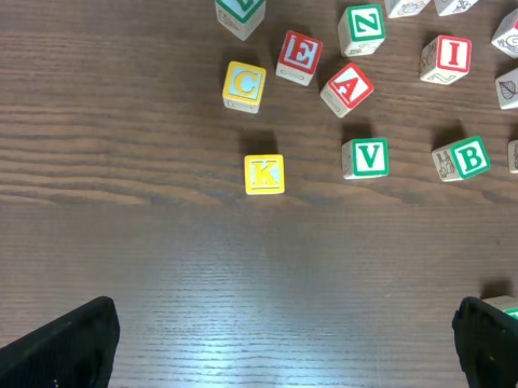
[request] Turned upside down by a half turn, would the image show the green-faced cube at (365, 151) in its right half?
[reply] no
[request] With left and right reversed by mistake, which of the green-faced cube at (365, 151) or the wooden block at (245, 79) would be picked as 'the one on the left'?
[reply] the green-faced cube
